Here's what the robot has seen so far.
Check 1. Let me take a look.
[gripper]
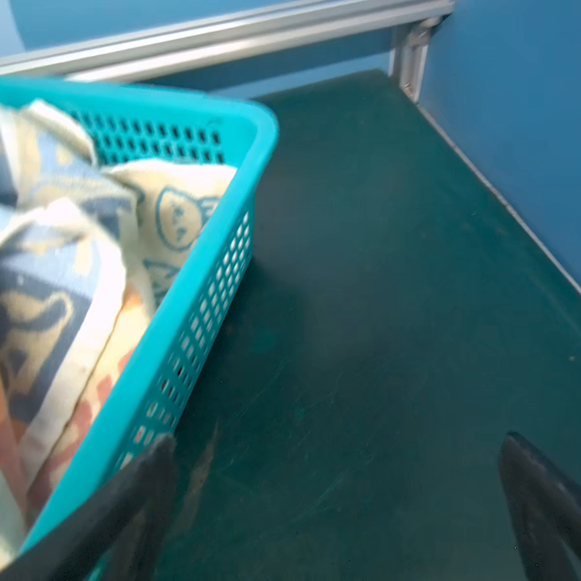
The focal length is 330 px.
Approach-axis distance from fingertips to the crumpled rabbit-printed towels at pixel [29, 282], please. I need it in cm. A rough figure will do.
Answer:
8
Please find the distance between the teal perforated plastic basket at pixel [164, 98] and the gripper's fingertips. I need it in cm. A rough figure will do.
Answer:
24
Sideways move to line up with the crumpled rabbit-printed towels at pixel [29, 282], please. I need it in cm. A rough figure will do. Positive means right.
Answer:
-15
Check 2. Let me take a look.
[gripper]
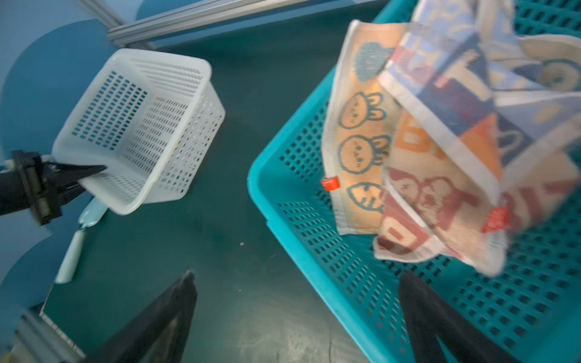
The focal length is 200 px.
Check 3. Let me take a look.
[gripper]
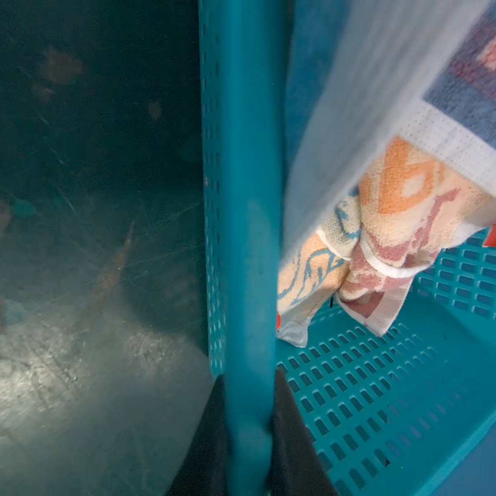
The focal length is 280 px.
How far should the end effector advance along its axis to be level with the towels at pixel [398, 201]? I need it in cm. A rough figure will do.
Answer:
6
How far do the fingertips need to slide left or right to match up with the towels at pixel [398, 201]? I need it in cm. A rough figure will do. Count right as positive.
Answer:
+7
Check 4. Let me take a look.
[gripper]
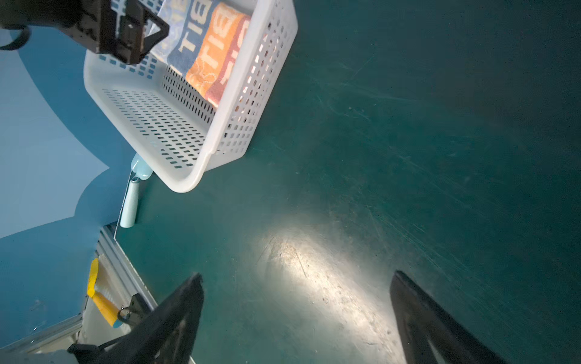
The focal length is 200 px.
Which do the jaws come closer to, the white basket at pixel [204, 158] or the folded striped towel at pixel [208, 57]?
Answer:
white basket
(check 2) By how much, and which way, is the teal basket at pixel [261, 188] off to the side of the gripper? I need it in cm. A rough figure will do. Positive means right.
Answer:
-3
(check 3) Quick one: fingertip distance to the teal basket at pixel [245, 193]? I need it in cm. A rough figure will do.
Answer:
7
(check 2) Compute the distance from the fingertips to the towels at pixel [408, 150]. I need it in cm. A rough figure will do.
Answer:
19
